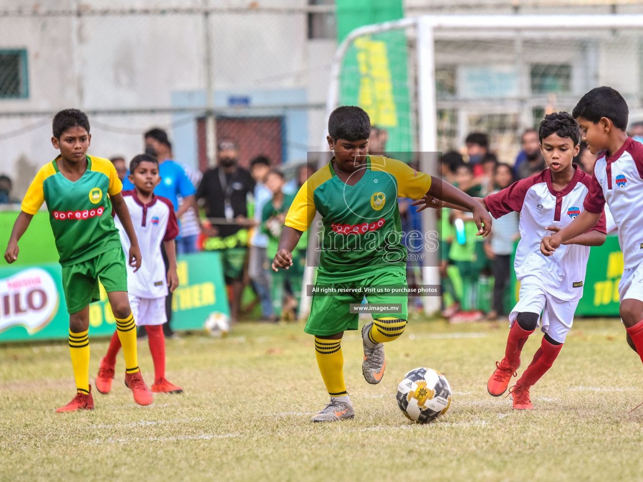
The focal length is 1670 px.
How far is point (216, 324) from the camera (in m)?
20.312
